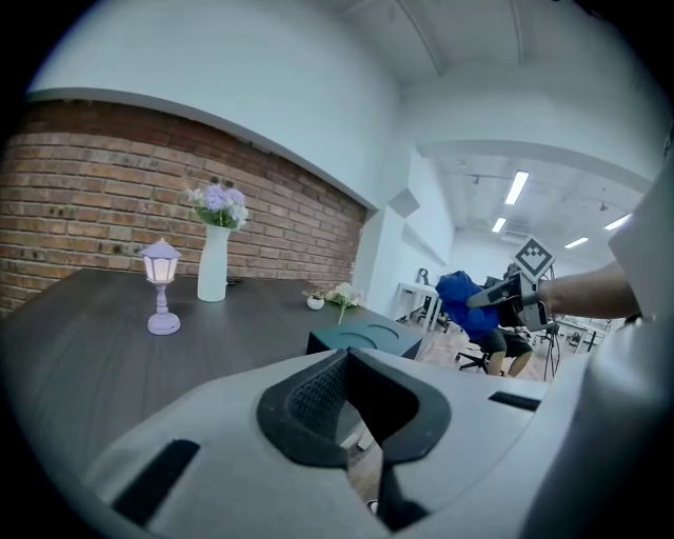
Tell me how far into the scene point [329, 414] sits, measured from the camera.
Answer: 7.9 cm.
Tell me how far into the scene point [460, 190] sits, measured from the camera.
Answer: 285.3 cm.
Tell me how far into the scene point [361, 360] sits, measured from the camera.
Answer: 9.0 cm.
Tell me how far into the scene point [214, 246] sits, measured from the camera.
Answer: 40.6 cm.
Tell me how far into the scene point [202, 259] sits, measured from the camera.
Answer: 39.4 cm.
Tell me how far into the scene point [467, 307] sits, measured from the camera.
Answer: 27.0 cm.
